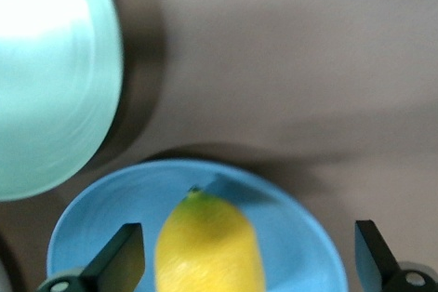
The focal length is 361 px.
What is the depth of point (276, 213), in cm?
22.5
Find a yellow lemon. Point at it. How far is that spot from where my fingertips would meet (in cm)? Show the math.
Where the fingertips would meet: at (250, 226), depth ≈ 16.4 cm
Yellow lemon: at (208, 252), depth ≈ 19.0 cm
Forward = object depth - fingertip depth = 19.0 - 16.4 = 2.6 cm
Right of the fingertips ≈ -2.4 cm
Down from the fingertips ≈ 2.4 cm
Straight-line distance = √(forward² + right² + down²) = √(2.6² + (-2.4)² + 2.4²) = 4.3 cm
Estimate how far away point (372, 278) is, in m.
0.124
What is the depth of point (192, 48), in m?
0.211
